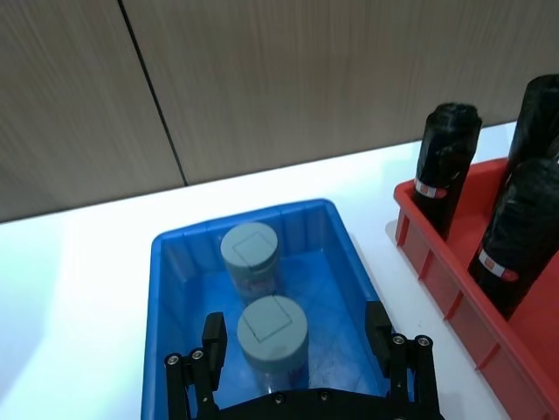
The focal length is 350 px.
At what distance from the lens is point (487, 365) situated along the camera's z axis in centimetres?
26.5

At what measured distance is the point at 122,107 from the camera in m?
0.392

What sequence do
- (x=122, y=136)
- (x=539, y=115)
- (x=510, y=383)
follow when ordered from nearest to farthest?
(x=510, y=383) < (x=539, y=115) < (x=122, y=136)

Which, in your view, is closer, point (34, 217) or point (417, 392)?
point (417, 392)

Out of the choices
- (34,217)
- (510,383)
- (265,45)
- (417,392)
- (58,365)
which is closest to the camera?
(417,392)

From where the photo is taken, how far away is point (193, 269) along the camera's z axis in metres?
0.348

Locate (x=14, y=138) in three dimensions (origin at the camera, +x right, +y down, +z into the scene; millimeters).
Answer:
(-302, -76, 387)

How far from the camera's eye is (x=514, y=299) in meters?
0.248

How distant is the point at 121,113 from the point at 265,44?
0.182 m

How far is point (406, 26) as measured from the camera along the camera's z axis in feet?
1.329

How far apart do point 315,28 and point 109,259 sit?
1.156 feet

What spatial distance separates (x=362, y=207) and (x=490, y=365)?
212 mm

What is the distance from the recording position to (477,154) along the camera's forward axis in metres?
0.488

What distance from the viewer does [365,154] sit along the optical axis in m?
0.508

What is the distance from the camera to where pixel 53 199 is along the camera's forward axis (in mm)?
449

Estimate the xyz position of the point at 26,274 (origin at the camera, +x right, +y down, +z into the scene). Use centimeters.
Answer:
(-29.1, 7.8, 39.0)

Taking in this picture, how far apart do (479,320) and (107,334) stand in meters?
0.327

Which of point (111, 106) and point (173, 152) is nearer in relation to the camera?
point (111, 106)

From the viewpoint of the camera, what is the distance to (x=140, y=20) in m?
0.341

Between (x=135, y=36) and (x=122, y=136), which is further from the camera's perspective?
(x=122, y=136)

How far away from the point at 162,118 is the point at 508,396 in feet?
1.403

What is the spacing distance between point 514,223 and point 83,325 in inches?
14.87

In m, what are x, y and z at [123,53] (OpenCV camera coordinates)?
(-0.164, -0.158, 0.357)
